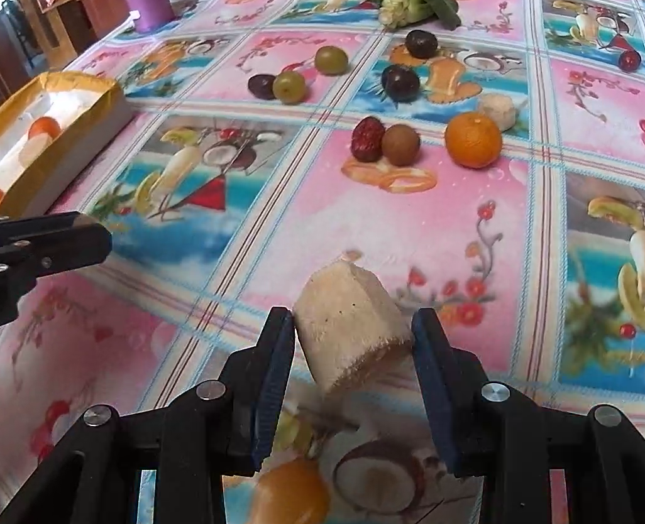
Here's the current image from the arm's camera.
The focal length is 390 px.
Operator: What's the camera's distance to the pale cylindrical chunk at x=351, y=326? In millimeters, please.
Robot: It's 107 millimeters away.
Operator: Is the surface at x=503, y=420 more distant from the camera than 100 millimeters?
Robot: No
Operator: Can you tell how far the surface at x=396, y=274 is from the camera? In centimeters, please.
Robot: Around 17.2 centimeters.
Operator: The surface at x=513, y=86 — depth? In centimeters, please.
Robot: That's 23.8 centimeters.
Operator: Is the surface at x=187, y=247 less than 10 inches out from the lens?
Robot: Yes
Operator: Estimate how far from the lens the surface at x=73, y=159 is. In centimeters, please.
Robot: 24.7 centimeters or so.
